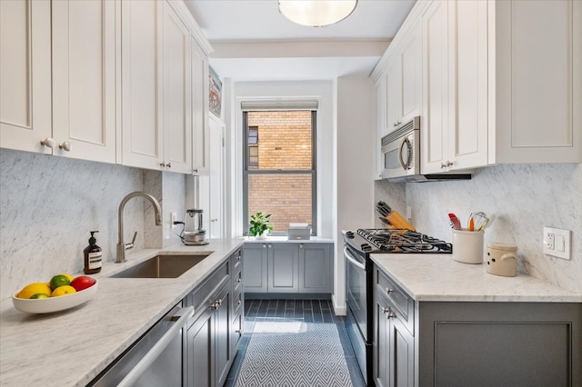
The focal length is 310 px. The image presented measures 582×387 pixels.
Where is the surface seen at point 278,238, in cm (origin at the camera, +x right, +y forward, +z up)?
(-16, 392, -57)

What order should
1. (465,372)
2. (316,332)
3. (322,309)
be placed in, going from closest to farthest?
(465,372) → (316,332) → (322,309)

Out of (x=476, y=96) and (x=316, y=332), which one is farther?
(x=316, y=332)

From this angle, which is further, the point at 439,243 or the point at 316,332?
the point at 316,332

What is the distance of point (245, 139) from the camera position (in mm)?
4152

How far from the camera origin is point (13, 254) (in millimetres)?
1193

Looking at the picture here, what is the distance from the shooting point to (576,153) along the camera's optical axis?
1.22 metres

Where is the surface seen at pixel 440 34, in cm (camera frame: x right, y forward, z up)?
(86, 178, 91)

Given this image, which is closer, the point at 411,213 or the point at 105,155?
the point at 105,155

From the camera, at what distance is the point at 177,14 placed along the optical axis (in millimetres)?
2043

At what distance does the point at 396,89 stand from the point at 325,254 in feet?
6.60

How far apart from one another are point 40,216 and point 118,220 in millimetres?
477

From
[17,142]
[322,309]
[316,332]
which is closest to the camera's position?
[17,142]

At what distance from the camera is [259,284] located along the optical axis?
373cm

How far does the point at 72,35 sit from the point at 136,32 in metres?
0.53

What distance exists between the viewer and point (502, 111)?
1262 mm

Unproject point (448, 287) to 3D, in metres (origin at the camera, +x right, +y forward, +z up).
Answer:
(0.67, 1.31, -0.40)

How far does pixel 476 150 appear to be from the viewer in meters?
1.42

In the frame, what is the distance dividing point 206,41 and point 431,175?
2.08 m

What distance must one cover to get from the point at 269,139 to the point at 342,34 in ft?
5.76

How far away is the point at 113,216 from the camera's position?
6.06 feet

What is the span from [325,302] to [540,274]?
2561 mm

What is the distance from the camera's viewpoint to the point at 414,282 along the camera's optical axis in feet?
4.53
